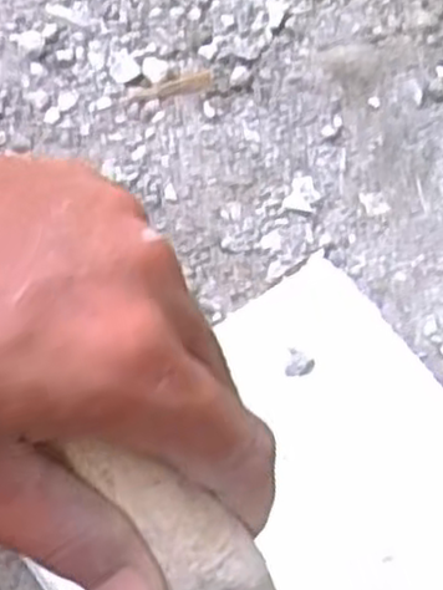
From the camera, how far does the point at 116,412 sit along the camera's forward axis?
197 mm

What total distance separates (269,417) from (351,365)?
0.047 m

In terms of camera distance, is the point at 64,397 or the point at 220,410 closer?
the point at 64,397

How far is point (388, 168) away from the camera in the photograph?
56.8 cm

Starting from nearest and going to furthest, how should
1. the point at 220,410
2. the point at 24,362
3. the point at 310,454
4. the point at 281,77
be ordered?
the point at 24,362, the point at 220,410, the point at 310,454, the point at 281,77

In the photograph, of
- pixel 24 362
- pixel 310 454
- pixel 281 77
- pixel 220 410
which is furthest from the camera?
pixel 281 77

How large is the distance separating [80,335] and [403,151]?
0.419m

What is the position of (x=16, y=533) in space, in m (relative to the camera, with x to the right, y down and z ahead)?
(-0.048, 0.056, 0.210)

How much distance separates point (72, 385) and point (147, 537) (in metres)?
0.056

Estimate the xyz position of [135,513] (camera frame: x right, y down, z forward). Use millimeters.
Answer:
(-22, 54, 226)

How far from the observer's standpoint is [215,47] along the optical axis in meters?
0.588

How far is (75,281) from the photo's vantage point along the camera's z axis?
19.5cm

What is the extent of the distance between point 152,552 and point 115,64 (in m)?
0.412

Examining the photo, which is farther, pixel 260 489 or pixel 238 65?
pixel 238 65

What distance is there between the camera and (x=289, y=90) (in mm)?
580

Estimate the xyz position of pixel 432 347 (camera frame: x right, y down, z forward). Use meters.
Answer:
(0.117, 0.030, 0.517)

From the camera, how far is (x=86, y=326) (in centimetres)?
19.3

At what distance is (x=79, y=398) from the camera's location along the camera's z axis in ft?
0.630

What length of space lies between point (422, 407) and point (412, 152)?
203mm

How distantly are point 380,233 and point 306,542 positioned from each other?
21.3 centimetres

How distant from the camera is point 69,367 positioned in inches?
7.48

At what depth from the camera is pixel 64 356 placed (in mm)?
190

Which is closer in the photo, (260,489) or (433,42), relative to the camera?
(260,489)
